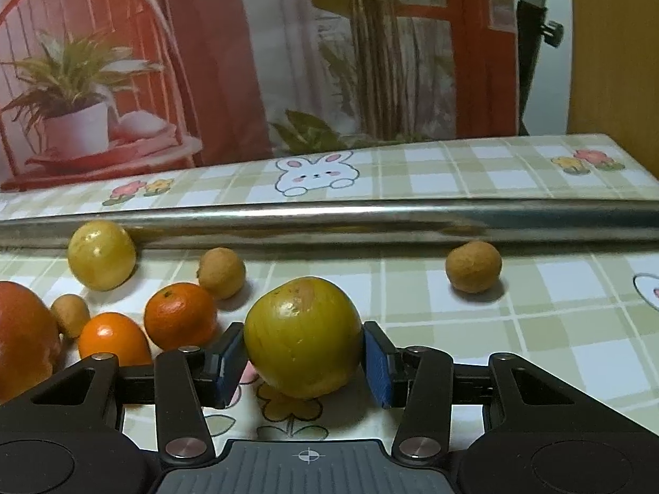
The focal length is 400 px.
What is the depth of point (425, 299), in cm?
19.8
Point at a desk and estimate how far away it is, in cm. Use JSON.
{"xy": [561, 345], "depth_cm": 15.3}
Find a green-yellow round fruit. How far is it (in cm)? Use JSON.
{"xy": [302, 337], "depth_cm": 11.6}
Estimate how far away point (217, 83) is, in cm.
56.1
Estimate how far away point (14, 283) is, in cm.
18.1
